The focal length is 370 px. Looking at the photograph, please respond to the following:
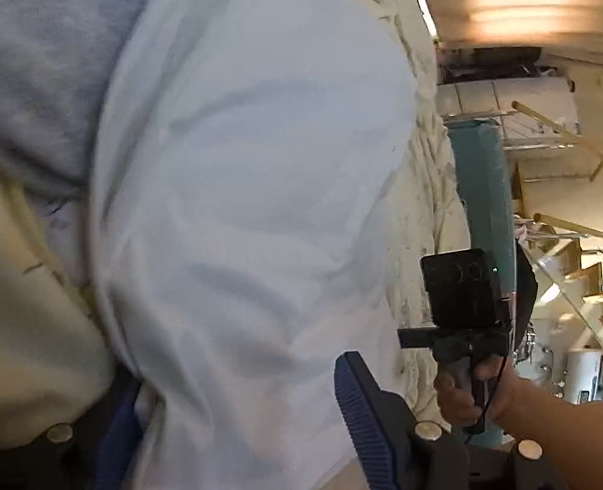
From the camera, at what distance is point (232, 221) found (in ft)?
0.44

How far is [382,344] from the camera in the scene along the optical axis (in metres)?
0.31

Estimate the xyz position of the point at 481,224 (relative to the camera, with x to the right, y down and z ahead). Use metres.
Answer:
(0.442, -0.051, 0.820)

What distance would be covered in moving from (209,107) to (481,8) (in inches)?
90.30

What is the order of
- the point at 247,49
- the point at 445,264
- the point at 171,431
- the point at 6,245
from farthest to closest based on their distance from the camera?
the point at 445,264, the point at 247,49, the point at 171,431, the point at 6,245

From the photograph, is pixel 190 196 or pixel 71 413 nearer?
pixel 71 413

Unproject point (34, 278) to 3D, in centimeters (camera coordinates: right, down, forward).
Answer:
(-6.9, 0.8, 7.7)

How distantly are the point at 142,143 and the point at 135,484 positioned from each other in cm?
10.7

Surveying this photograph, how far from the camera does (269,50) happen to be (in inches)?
5.62

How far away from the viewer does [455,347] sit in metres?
0.28

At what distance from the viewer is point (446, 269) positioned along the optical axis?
35.6 cm

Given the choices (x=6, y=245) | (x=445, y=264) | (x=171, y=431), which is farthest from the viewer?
(x=445, y=264)

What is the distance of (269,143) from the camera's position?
15.1cm

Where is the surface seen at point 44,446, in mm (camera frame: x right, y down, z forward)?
(-60, 49, 62)

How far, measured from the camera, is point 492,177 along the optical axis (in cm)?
80.9

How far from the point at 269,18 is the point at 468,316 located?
321 mm

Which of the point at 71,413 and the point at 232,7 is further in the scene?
the point at 232,7

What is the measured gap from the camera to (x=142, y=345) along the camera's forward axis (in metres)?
0.10

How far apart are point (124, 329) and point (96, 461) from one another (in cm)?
4.1

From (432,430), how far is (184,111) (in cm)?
11.9

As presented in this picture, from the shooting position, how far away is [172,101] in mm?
106

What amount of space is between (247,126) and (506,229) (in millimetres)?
829

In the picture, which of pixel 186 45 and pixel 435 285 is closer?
pixel 186 45
